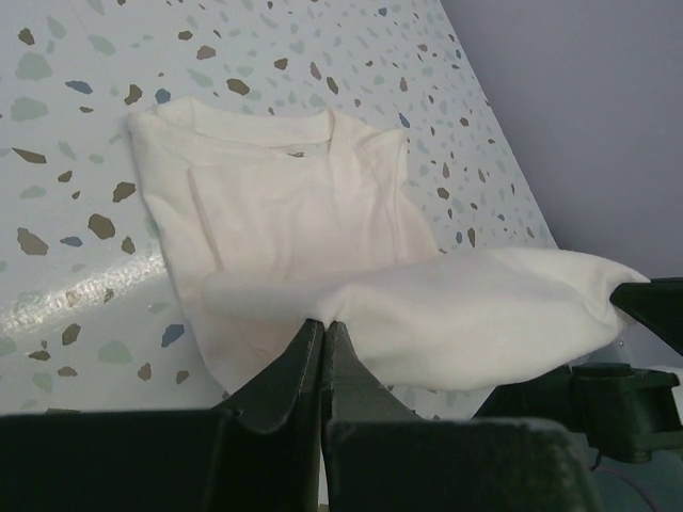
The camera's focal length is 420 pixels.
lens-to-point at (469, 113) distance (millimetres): 589
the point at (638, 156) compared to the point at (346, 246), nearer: point at (346, 246)
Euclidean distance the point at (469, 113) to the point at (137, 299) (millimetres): 498
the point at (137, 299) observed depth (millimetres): 286
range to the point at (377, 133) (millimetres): 466
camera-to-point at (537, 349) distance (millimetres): 206
